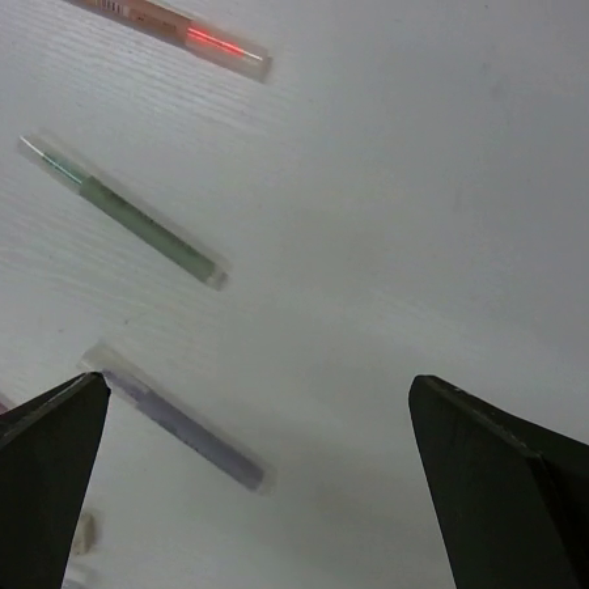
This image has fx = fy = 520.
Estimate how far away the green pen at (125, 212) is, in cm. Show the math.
Real span ≈ 12.5 cm
Edge pixels: (21, 138), (223, 282)
Span in pixels = sqrt((223 - 21)^2 + (282 - 138)^2) = 248 px
Depth = focal length * real span / span in pixels = 520 * 12.5 / 248 = 26.2 cm
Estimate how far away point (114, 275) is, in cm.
26.4
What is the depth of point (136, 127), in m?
0.252
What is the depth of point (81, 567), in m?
0.292
